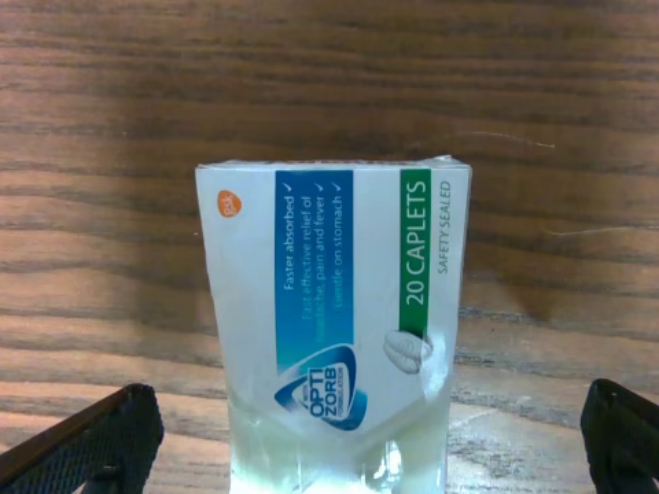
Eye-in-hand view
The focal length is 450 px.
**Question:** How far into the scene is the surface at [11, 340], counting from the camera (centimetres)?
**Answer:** 12.9 cm.

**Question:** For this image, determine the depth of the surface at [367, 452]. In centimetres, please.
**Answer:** 8.8 cm.

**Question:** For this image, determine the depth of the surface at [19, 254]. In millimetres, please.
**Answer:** 124 mm.

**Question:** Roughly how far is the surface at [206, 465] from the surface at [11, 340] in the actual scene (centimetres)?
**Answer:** 6.5 cm.

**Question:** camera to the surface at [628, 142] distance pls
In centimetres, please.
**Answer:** 10.1 cm.

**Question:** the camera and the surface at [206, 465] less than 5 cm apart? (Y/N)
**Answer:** N.

